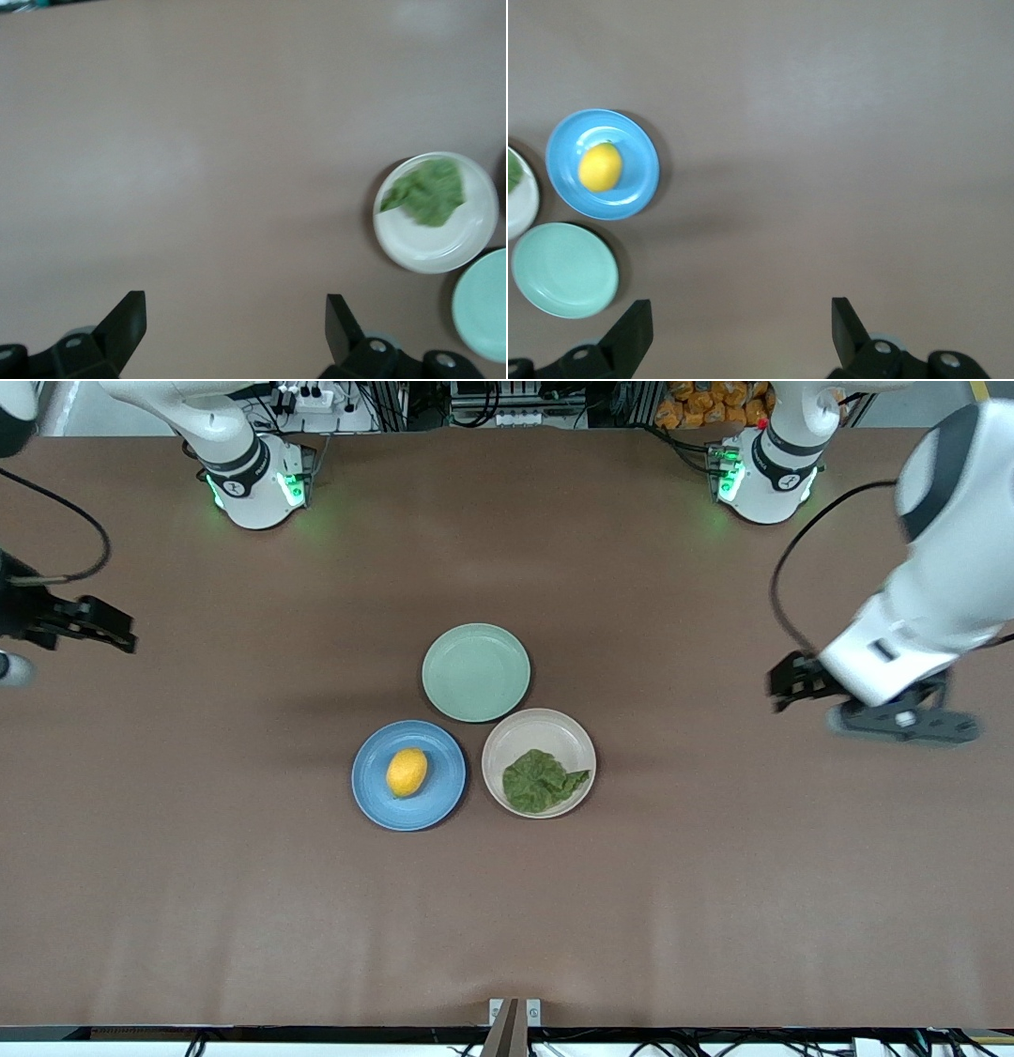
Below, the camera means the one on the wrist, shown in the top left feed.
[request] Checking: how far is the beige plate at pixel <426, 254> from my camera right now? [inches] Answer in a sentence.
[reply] The distance from the camera to the beige plate at pixel <426, 254> is 20.3 in.
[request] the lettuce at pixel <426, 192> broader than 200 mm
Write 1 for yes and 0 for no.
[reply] 0
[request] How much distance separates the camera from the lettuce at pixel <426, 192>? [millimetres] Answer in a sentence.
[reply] The distance from the camera to the lettuce at pixel <426, 192> is 501 mm.
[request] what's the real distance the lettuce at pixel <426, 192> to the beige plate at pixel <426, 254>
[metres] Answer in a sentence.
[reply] The direct distance between the lettuce at pixel <426, 192> and the beige plate at pixel <426, 254> works out to 0.107 m.
